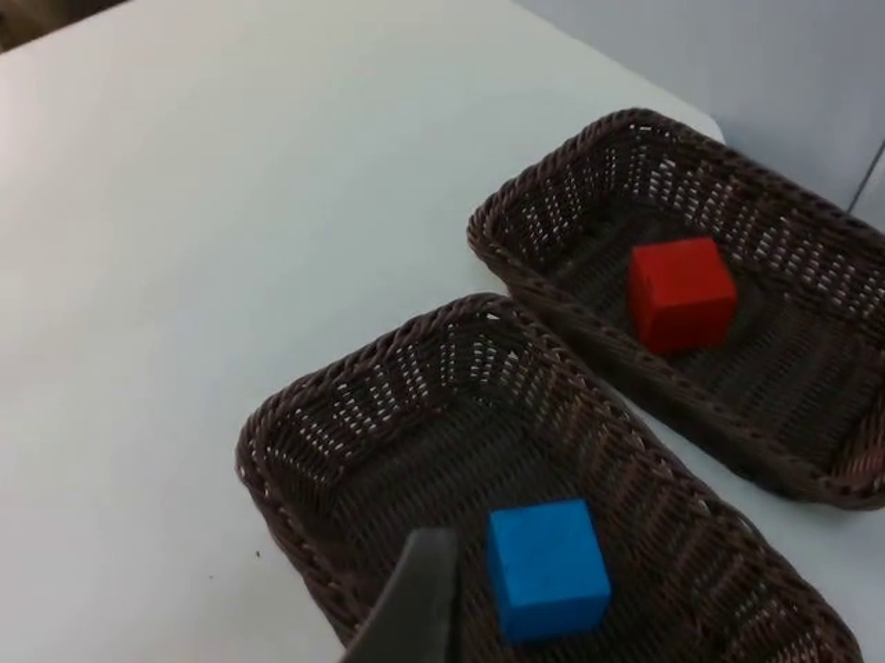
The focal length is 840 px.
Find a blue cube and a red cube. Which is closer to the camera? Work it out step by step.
Blue cube: pixel (551, 587), depth ≈ 39.7 cm
Red cube: pixel (683, 293), depth ≈ 50.2 cm
Compare the depths: 39.7 < 50.2
Answer: blue cube
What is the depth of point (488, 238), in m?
0.522
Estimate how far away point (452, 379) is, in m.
0.516
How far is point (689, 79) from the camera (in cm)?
70.1
